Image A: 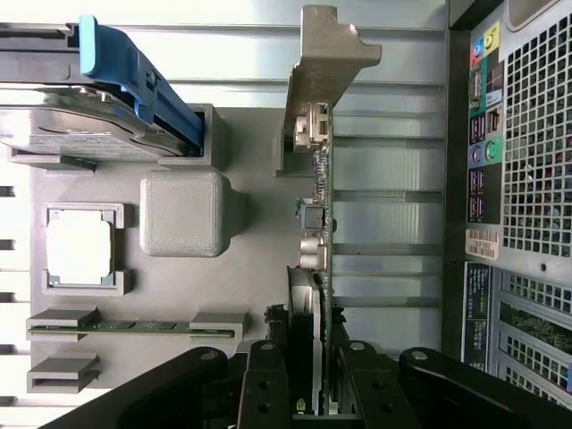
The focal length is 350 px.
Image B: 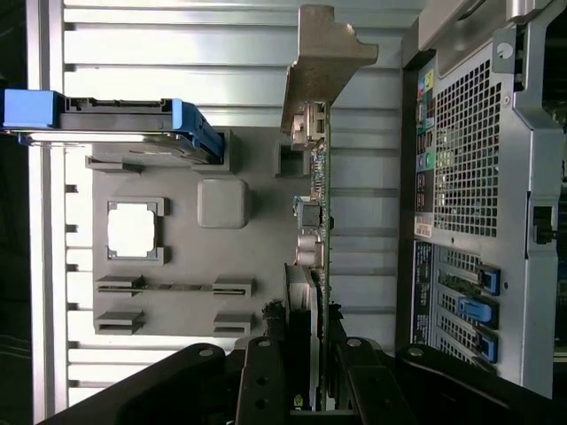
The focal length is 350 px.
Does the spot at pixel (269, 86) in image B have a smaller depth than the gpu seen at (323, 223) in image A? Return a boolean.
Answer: false
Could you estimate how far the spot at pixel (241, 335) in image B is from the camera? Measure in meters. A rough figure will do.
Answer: roughly 0.32 meters
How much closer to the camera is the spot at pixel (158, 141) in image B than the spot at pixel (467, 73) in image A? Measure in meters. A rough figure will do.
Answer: 0.04 meters
